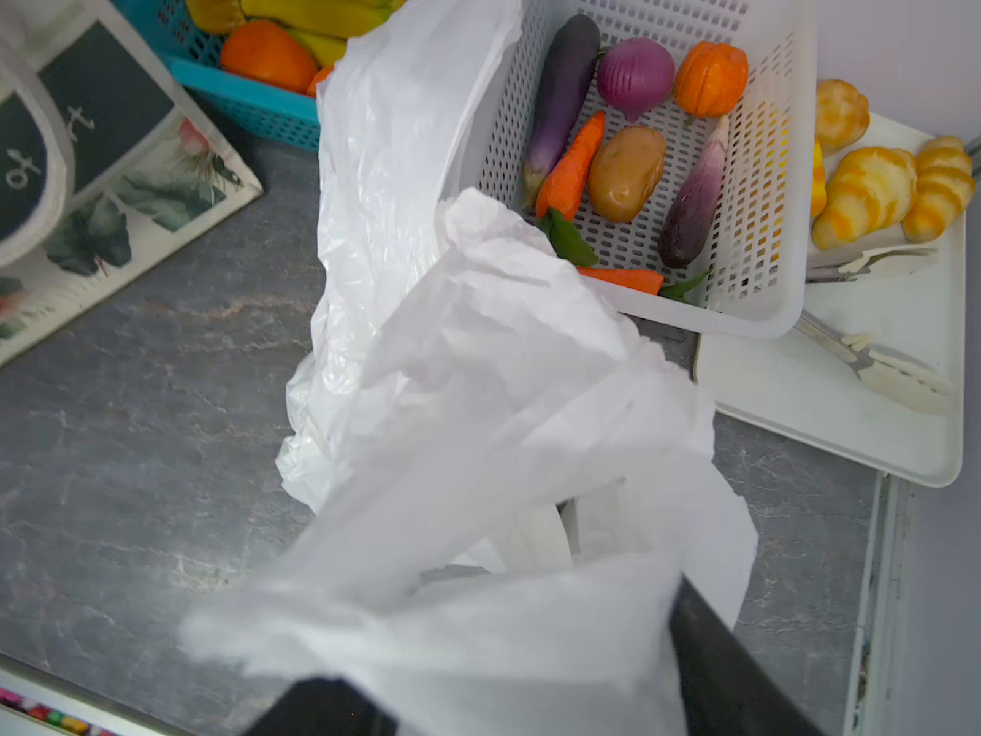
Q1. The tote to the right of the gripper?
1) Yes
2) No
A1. 2)

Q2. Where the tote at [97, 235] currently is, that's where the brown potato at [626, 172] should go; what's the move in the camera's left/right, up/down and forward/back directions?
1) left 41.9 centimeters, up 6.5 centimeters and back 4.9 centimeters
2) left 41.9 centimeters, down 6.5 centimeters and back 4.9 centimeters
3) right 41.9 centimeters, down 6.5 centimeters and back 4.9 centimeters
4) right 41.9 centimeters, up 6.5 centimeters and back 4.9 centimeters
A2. 2)

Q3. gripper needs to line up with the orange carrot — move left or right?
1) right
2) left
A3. 1)

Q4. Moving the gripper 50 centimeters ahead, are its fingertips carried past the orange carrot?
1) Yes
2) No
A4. 1)

